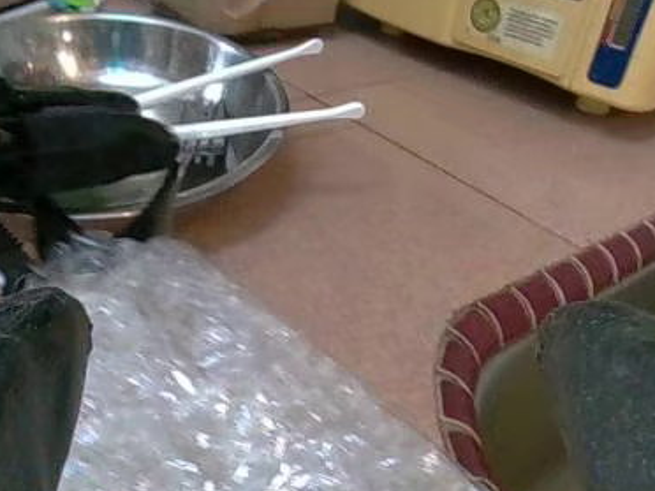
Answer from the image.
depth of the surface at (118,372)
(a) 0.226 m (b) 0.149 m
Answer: (b) 0.149 m
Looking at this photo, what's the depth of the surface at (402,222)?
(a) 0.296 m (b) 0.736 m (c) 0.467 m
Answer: (a) 0.296 m
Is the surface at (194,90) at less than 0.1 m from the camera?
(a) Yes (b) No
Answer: (b) No
